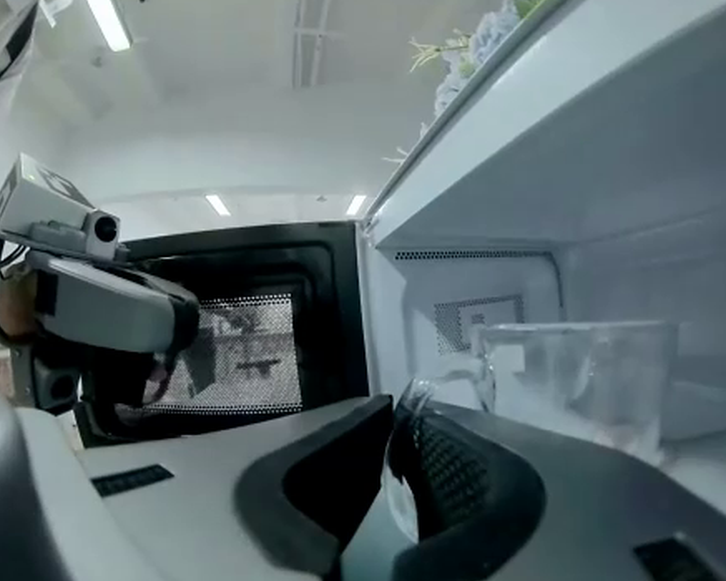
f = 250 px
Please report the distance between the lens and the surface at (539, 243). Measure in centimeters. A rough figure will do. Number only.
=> 25
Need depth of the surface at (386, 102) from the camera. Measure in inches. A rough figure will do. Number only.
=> 98
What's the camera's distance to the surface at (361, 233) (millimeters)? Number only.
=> 213
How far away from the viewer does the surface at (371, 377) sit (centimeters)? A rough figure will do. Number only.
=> 22
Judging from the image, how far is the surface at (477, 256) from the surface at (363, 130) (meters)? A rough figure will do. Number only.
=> 2.96
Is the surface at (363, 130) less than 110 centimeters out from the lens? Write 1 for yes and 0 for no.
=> 0
